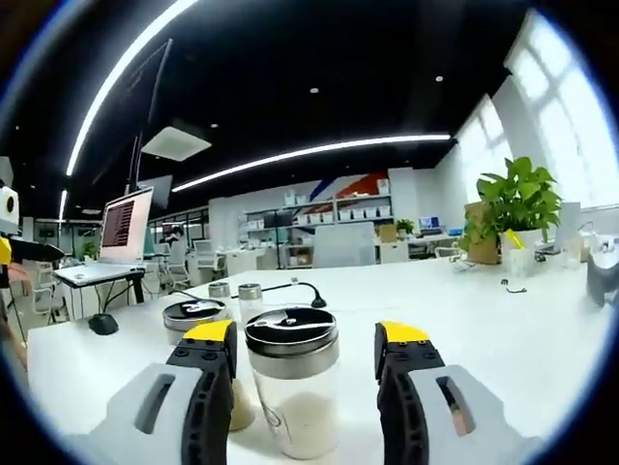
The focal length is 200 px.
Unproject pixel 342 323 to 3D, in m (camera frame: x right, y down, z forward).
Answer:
(0.068, 0.176, 0.364)

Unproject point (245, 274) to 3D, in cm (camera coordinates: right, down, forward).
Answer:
(-33.4, 22.9, 104.5)

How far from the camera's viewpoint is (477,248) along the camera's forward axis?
615 mm

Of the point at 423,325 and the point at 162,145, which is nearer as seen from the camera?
the point at 423,325

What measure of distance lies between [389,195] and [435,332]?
4984 millimetres

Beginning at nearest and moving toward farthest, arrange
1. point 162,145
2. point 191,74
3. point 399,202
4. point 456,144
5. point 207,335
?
point 207,335
point 191,74
point 162,145
point 456,144
point 399,202

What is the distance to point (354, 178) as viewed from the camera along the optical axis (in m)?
5.225

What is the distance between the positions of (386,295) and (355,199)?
4.725 m

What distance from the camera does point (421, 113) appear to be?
105.12 inches

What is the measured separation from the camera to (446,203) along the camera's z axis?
4.045 meters

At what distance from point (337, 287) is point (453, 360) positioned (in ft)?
1.609

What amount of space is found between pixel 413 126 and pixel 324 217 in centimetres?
311.6

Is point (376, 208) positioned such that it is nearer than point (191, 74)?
No

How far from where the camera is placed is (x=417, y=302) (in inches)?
15.64

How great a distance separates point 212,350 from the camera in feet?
0.231

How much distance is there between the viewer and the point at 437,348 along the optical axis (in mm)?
208

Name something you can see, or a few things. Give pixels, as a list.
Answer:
- white table [503,339]
- mouse [102,323]
- clear seasoning bottle [292,387]

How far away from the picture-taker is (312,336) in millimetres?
94
